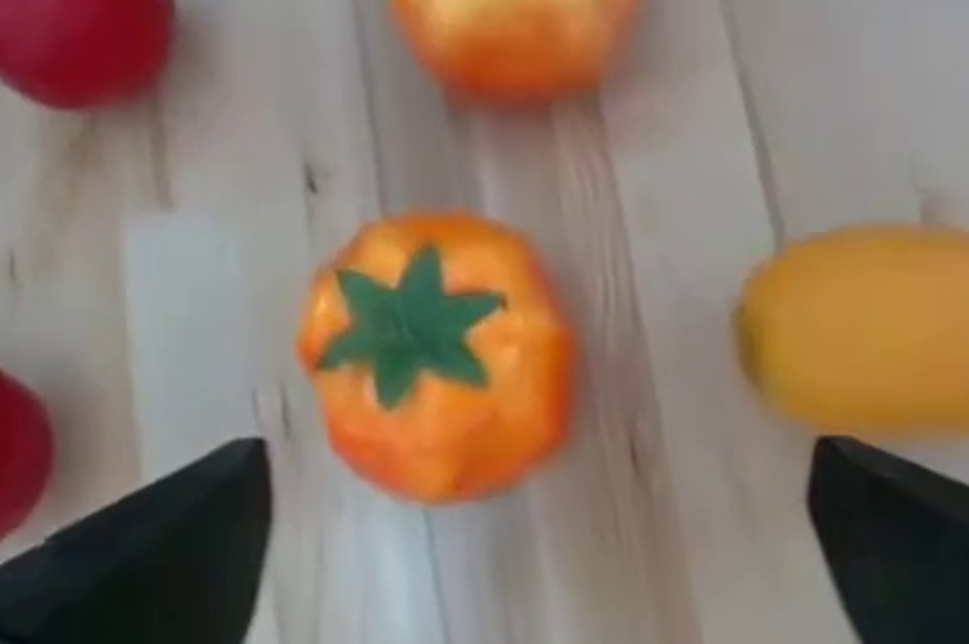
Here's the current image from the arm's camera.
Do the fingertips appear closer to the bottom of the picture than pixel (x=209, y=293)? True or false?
True.
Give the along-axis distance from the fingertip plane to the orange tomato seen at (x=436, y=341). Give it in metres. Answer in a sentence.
The forward distance from the fingertips along the gripper's axis to the orange tomato seen at (x=436, y=341) is 0.102 metres.
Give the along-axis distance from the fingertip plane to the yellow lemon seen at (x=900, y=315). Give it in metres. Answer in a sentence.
The forward distance from the fingertips along the gripper's axis to the yellow lemon seen at (x=900, y=315) is 0.094 metres.
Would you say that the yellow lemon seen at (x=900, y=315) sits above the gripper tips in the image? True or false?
True.
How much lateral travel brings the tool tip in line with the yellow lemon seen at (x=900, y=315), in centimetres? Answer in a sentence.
To line the gripper up with the yellow lemon seen at (x=900, y=315), it needs to move 9.5 centimetres to the right.
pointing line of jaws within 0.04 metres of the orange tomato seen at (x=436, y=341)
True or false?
True
